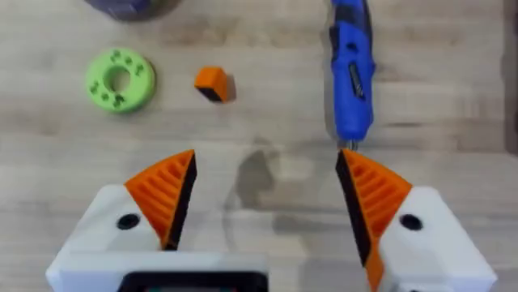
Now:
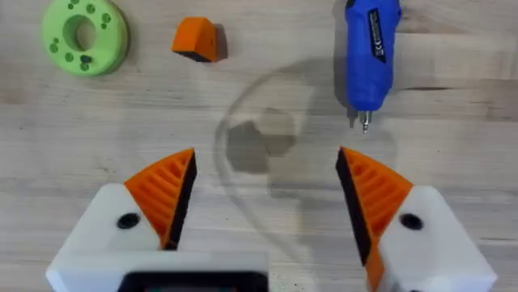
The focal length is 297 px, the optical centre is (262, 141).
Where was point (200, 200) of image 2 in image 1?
[206, 224]
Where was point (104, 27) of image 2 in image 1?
[137, 74]
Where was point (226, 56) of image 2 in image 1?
[234, 98]
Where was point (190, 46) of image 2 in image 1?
[209, 84]
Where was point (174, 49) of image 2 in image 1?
[196, 85]
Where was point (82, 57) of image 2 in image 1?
[116, 97]
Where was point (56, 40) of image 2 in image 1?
[96, 83]
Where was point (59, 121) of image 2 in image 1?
[87, 151]
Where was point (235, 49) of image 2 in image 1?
[242, 94]
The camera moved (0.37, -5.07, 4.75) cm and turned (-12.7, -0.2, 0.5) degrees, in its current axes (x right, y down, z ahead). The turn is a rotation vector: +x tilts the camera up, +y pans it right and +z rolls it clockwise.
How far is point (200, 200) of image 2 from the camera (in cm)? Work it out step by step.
Same point in image 1: (206, 224)
Lens distortion: small
With the camera's turn undone = (206, 224) rotated by (12.7, 0.2, -0.5) degrees = (209, 157)
Parallax in y = 157 - 200 = -43 px
Pixels from centre = 157 - 141 = 16 px
Depth = (focal length × move down - pixels from centre × move ahead) / parallax = (297 × (-5.07) - 16 × 4.75) / (-43) = (-1505.79 - 76) / (-43) = -1581.79 / (-43) = 36.8 cm
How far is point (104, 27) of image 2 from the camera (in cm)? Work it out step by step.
Same point in image 1: (137, 74)
Lens distortion: small
With the camera's turn undone = (137, 74) rotated by (12.7, 0.2, -0.5) degrees = (127, 1)
Parallax in y = 1 - 27 = -26 px
Pixels from centre = 1 - 141 = -140 px
Depth = (focal length × move down - pixels from centre × move ahead) / parallax = (297 × (-5.07) - (-140) × 4.75) / (-26) = (-1505.79 - (-665)) / (-26) = -840.79 / (-26) = 32.3 cm
